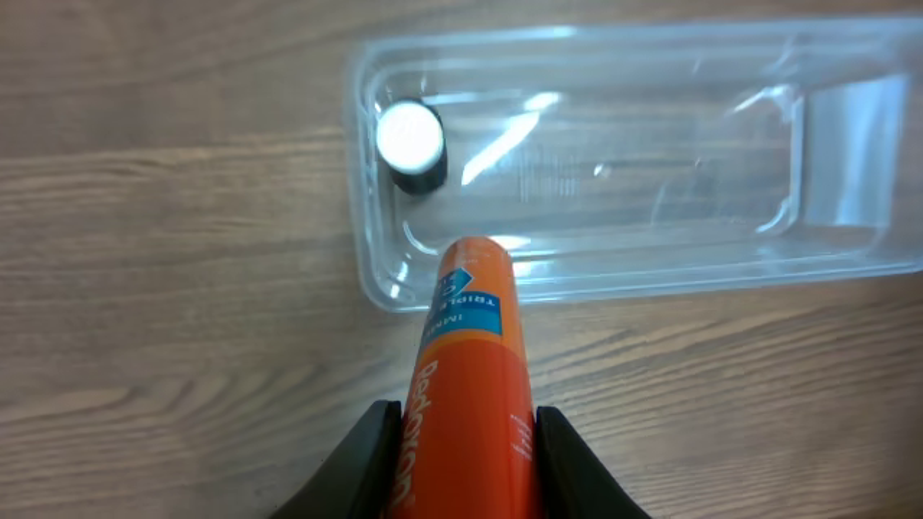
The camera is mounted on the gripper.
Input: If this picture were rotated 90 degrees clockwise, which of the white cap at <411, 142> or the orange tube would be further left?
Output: the orange tube
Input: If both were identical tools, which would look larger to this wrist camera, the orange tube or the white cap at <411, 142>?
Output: the orange tube
